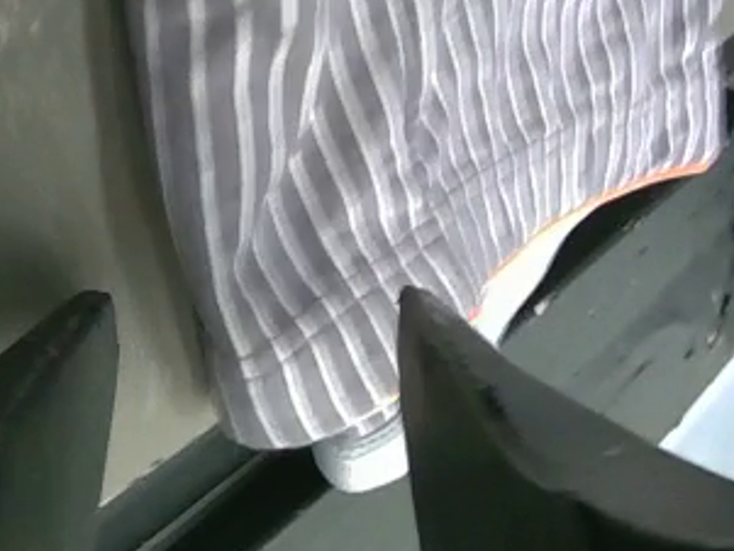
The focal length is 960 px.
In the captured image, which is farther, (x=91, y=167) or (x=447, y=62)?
(x=447, y=62)

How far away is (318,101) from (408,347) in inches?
1.69

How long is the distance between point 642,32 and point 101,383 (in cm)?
15.4

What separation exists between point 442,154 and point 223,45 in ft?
0.222

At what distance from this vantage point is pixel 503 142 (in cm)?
20.0

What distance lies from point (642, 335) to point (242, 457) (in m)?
0.173

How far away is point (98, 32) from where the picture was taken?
13.0 cm

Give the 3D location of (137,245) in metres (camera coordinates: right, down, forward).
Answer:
(-0.037, -0.005, 0.151)

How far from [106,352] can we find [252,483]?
9.2cm

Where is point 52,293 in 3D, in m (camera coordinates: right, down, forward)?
(-0.048, 0.003, 0.142)

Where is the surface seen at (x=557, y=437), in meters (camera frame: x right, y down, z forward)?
(0.017, 0.015, 0.092)

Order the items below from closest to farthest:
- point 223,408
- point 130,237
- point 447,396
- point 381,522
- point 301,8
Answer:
1. point 447,396
2. point 301,8
3. point 130,237
4. point 223,408
5. point 381,522

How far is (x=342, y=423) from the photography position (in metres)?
0.173

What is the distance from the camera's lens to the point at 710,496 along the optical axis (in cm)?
7.6

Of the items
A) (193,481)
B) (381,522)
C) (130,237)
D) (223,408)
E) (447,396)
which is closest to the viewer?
(447,396)

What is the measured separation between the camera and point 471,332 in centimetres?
12.6

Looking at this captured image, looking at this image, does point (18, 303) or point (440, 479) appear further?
point (18, 303)

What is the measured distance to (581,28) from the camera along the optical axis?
0.211 meters

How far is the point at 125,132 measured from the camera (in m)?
0.141

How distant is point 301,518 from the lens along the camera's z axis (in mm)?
221

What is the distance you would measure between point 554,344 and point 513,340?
2.5 cm

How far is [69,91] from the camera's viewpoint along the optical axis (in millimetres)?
130

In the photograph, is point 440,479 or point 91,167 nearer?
point 440,479
